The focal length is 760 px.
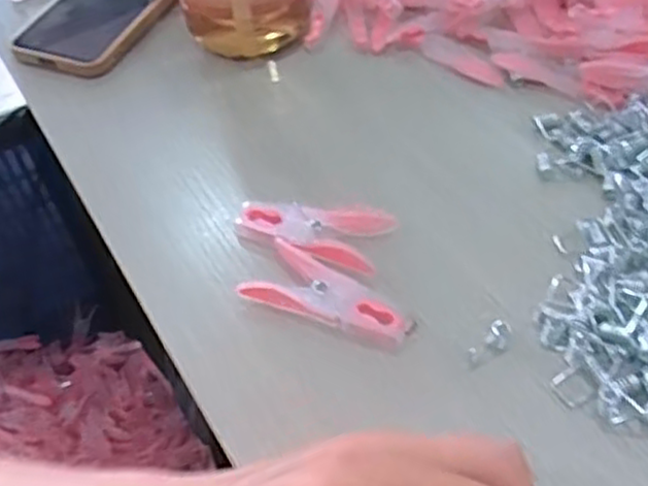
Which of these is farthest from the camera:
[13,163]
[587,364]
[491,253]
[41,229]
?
[41,229]

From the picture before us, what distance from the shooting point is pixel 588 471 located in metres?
0.293

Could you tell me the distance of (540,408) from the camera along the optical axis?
0.314 m

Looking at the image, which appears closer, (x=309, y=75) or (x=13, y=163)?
(x=309, y=75)

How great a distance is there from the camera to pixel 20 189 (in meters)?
1.071

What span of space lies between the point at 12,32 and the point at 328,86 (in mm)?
221

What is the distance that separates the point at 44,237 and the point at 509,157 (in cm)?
92.8

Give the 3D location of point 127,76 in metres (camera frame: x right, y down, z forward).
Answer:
(-0.131, -0.111, 0.502)

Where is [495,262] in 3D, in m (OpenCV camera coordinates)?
(0.082, 0.009, 0.363)

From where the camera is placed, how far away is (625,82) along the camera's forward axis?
1.358 feet

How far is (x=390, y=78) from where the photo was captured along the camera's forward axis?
1.500ft

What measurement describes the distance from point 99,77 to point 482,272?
0.289 m

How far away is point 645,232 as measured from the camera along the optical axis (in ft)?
1.155

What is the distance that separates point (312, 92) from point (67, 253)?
2.792ft

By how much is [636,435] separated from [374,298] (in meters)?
0.121

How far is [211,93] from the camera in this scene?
483 mm

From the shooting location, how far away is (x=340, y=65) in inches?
18.45

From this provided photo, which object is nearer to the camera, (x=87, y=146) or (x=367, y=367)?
(x=367, y=367)

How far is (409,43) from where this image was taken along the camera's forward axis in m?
0.466

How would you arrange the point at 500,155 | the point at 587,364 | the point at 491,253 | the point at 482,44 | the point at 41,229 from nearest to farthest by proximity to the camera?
the point at 587,364
the point at 491,253
the point at 500,155
the point at 482,44
the point at 41,229

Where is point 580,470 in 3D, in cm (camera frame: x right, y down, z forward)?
(9.9, 8.7, 29.4)

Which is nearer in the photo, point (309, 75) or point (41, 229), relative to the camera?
point (309, 75)

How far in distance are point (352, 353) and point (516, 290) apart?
8.1 cm
